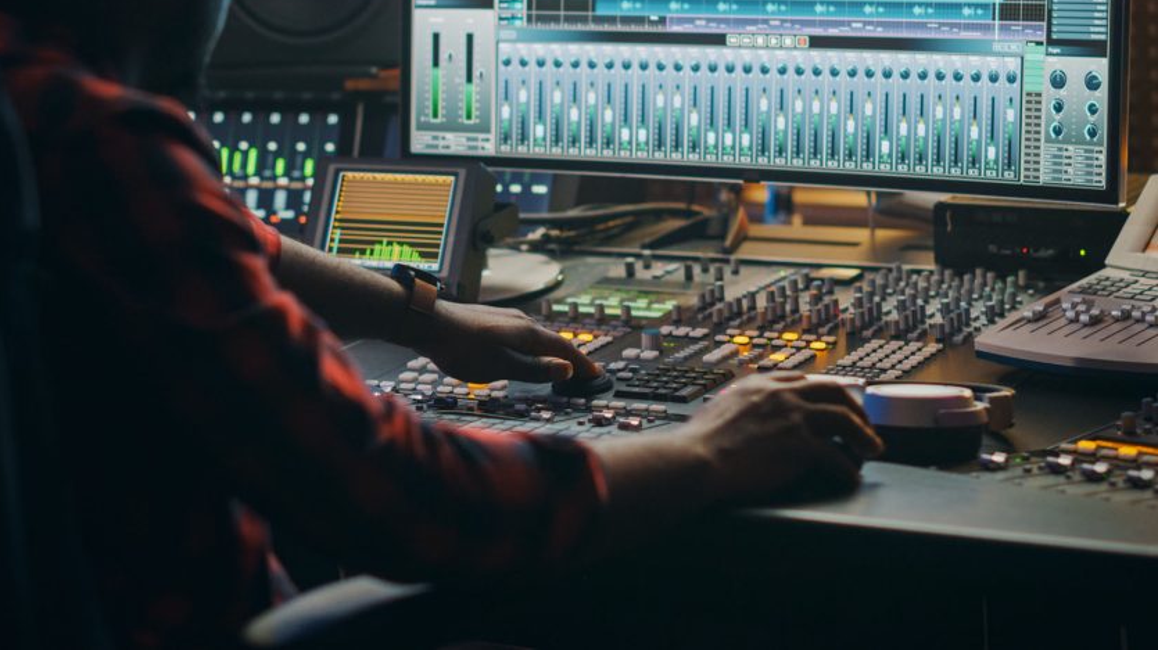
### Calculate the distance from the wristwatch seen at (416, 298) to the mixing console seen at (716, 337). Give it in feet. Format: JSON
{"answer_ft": 1.0}

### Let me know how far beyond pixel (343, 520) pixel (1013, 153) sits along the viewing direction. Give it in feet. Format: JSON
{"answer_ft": 2.5}

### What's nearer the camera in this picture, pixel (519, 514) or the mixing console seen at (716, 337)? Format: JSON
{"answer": "pixel (519, 514)"}

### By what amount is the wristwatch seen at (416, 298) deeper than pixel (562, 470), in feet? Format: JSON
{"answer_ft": 1.5}

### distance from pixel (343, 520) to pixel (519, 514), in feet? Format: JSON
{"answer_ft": 0.4}

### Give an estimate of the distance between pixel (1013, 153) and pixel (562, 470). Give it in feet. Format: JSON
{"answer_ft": 2.8}

